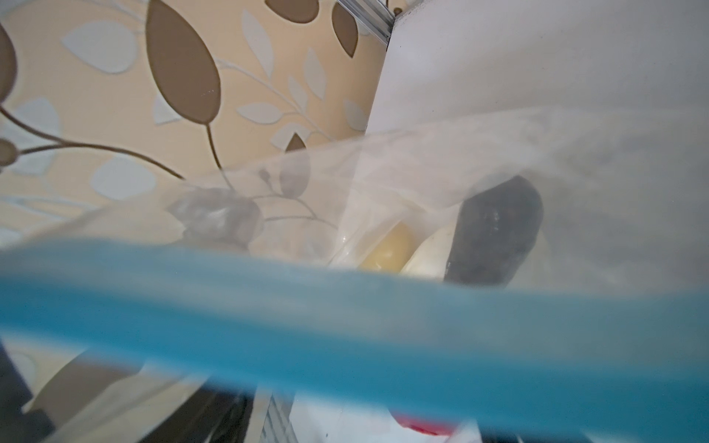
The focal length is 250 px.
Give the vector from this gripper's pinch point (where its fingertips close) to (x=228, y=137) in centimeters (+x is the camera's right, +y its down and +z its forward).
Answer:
(-21.7, -16.7, 30.4)

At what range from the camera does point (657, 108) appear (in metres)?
0.166

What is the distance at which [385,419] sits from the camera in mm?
278

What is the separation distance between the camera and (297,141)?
0.464 metres

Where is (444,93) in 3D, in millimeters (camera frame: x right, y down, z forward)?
(105, -148, 323)

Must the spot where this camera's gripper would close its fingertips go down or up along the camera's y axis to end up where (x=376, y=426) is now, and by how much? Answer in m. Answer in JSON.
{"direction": "down", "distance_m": 0.176}

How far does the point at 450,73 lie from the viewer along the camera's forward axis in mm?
325

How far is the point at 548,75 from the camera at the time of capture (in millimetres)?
226

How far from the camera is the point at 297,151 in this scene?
45.4 centimetres

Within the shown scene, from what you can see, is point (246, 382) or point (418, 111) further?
point (418, 111)

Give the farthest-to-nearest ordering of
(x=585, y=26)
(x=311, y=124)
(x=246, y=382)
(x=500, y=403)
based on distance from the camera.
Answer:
(x=311, y=124) → (x=585, y=26) → (x=246, y=382) → (x=500, y=403)

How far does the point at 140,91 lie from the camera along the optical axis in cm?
33.4

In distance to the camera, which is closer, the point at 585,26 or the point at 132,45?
the point at 585,26

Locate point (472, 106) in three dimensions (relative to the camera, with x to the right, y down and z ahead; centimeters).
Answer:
(12.4, -11.6, 28.4)

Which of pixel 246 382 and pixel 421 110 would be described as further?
pixel 421 110

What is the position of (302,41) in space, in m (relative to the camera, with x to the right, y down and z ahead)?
(-0.111, -0.293, 0.448)

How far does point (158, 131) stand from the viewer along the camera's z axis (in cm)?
35.0

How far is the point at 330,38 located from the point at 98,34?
0.334 meters

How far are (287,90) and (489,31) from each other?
1.054ft

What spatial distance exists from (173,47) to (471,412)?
0.491 meters

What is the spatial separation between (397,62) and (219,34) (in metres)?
0.283

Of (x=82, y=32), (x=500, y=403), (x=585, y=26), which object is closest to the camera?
(x=500, y=403)

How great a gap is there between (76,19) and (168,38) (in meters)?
0.086

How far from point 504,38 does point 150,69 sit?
17.67 inches

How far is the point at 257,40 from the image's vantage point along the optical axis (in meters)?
0.407

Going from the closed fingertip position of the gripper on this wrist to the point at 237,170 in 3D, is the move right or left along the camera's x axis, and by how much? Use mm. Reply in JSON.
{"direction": "left", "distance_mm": 203}

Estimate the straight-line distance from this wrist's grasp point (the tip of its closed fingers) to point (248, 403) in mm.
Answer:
43
